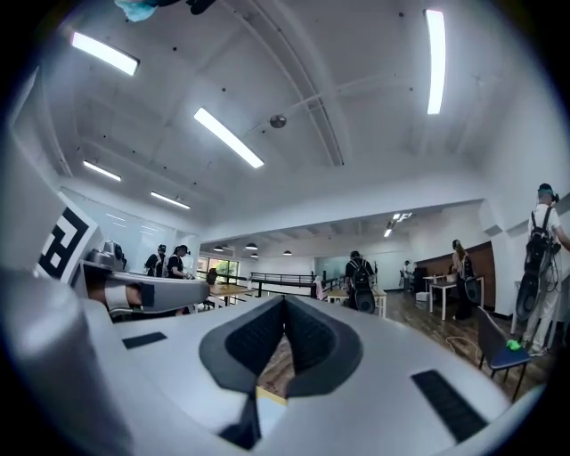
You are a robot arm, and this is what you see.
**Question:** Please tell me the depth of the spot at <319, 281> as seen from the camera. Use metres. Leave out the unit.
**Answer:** 2.442

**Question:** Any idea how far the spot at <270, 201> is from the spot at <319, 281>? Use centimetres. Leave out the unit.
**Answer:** 228.8

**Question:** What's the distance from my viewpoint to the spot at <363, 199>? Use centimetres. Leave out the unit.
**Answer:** 226.1

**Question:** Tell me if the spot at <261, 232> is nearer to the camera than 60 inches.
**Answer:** no

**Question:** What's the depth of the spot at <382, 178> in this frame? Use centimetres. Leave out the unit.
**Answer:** 216.8

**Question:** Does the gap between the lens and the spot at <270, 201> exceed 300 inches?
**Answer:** no

